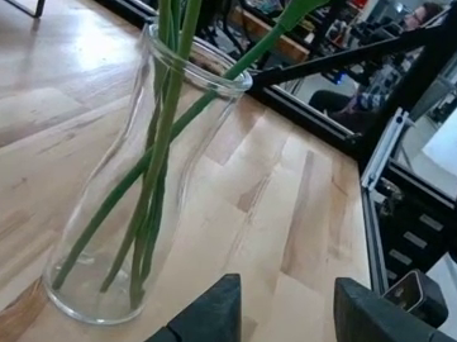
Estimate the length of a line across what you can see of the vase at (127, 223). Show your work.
Actual span ≈ 14.9 cm
Edge pixels: (87, 322), (203, 42)
Span in the image = √((203 − 87)² + (322 − 42)²) = 303 px
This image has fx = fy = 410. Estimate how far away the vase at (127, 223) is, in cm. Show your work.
Depth = focal length × actual span / span in the image = 410 × 14.9 / 303 = 20.2 cm
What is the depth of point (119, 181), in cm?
18.3
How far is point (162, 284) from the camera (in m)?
0.261
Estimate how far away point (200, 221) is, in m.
0.337
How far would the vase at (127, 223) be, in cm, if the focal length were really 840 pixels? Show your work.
Depth = focal length × actual span / span in the image = 840 × 14.9 / 303 = 41.3 cm
